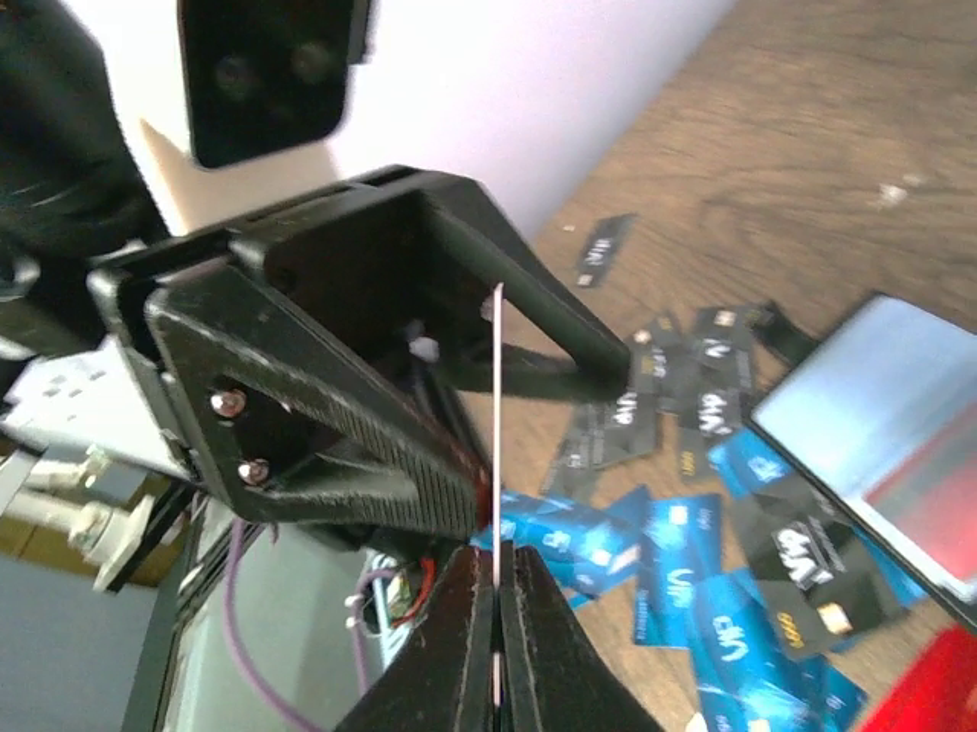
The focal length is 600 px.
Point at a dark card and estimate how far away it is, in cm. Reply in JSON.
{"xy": [826, 590], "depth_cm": 27.5}
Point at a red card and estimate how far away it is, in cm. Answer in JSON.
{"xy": [935, 697], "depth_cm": 23.0}
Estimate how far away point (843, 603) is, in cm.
26.8
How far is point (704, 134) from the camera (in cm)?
54.2
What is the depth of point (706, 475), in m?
0.357
